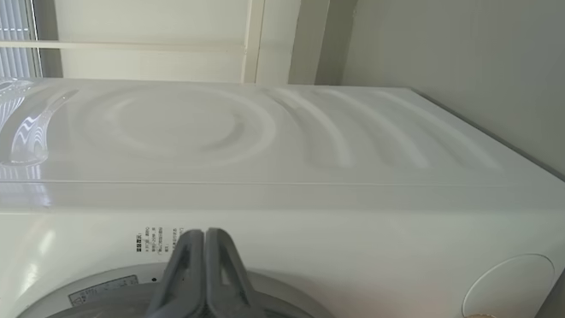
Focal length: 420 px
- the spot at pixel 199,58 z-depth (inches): 44.0
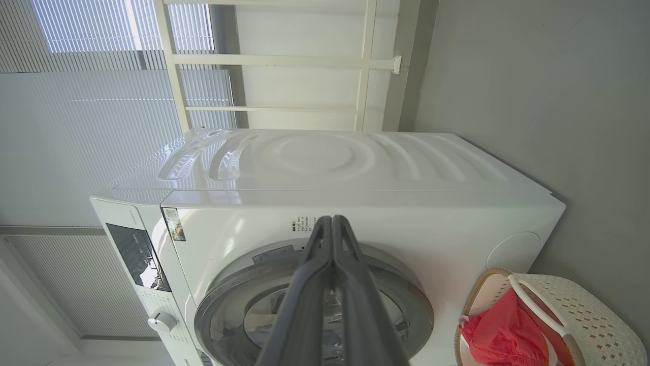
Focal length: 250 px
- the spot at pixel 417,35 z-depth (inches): 34.2
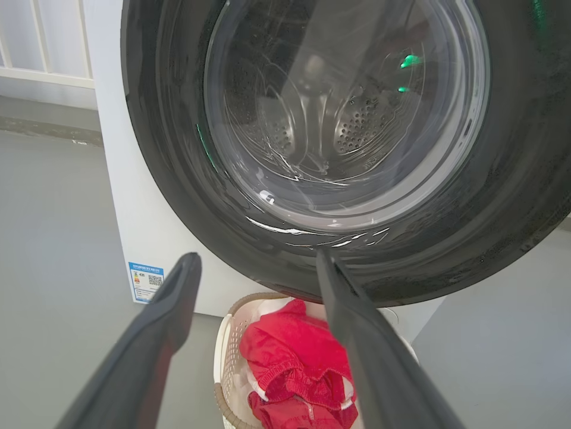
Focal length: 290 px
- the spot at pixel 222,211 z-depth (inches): 15.8
